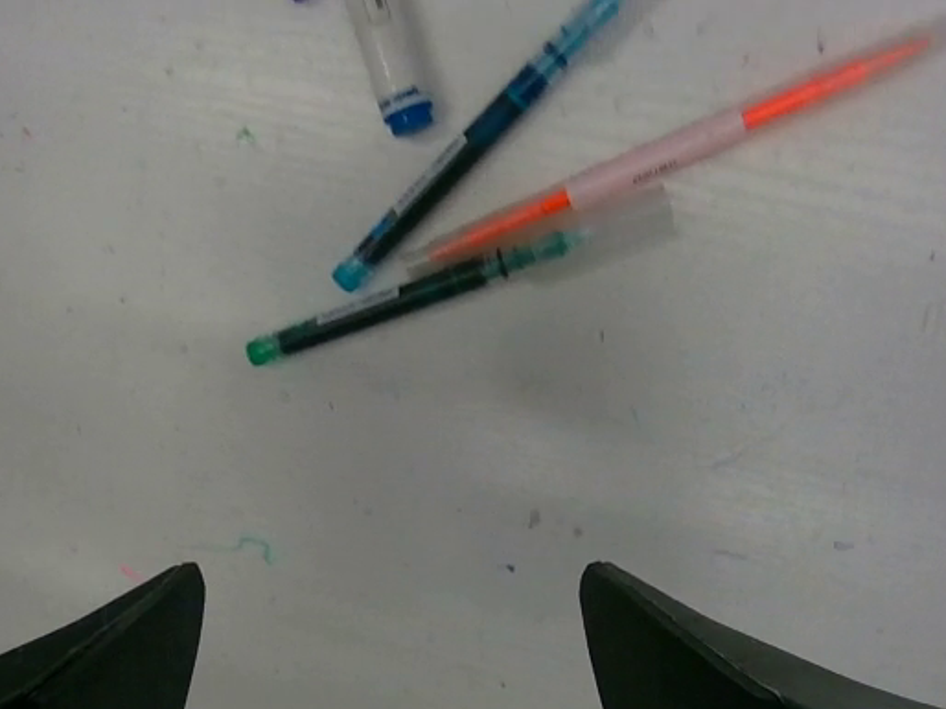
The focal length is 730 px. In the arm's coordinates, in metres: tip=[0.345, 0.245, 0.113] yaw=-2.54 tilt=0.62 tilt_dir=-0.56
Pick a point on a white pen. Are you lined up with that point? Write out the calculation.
White pen: pixel (383, 43)
Where the gripper would land if lowered straight down: (477, 414)
Error right in the image ~ -0.028 m
Error up in the image ~ 0.110 m
Image right, in the arm's axes = (cos(yaw), sin(yaw)) = (cos(-2.54), sin(-2.54)) = (-0.824, -0.566)
Image up, in the arm's axes = (-sin(yaw), cos(yaw)) = (0.566, -0.824)
Move = error right * image right + error up * image up = -0.028 * (-0.824, -0.566) + 0.110 * (0.566, -0.824) = (0.085, -0.075) m
New position = tip + move = (0.345, 0.245) + (0.085, -0.075) = (0.430, 0.170) m
Distance to move = sqrt(0.085**2 + (-0.075)**2) = 0.113 m
Lined up (within 0.02 m)? 0.113 >= 0.02, so no
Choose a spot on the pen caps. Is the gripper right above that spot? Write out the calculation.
Pen caps: pixel (405, 115)
Where the gripper would land if lowered straight down: (477, 414)
Error right in the image ~ -0.021 m
Error up in the image ~ 0.091 m
Image right, in the arm's axes = (cos(yaw), sin(yaw)) = (cos(-2.54), sin(-2.54)) = (-0.824, -0.566)
Image up, in the arm's axes = (-sin(yaw), cos(yaw)) = (0.566, -0.824)
Move = error right * image right + error up * image up = -0.021 * (-0.824, -0.566) + 0.091 * (0.566, -0.824) = (0.069, -0.063) m
New position = tip + move = (0.345, 0.245) + (0.069, -0.063) = (0.414, 0.182) m
Distance to move = sqrt(0.069**2 + (-0.063)**2) = 0.093 m
Lined up (within 0.02 m)? 0.093 >= 0.02, so no
